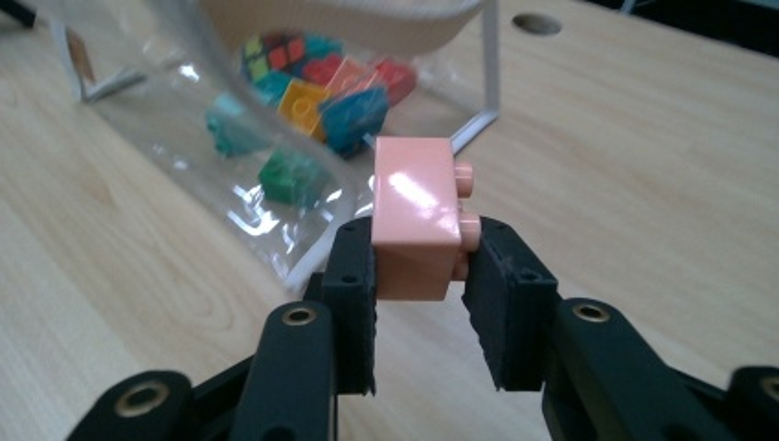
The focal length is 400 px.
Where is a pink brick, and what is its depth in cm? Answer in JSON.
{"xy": [417, 219], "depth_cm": 8.7}
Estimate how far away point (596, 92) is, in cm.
32.6
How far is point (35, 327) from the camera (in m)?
0.187
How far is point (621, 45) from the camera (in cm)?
38.0
